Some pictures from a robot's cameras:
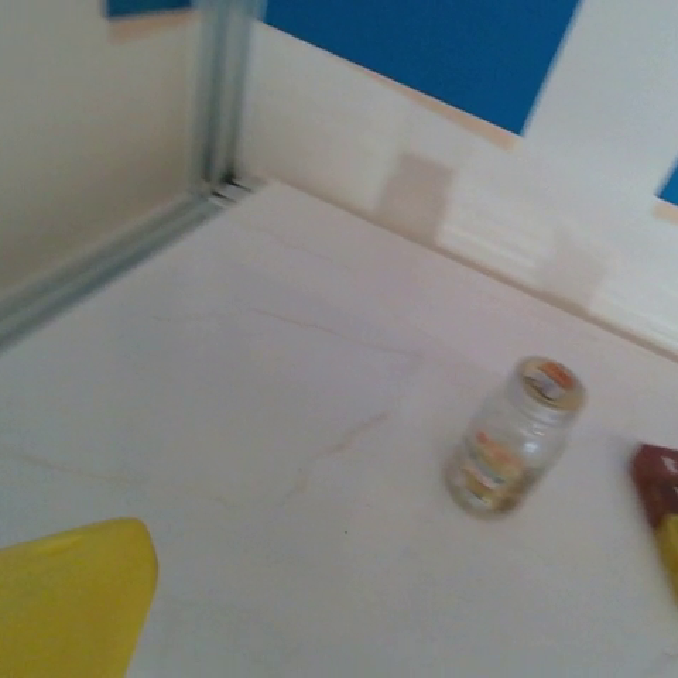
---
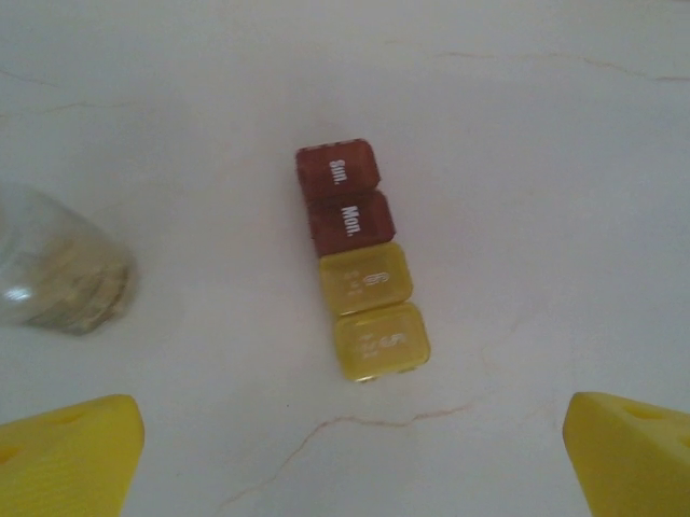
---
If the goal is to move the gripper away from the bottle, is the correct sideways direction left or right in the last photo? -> Right
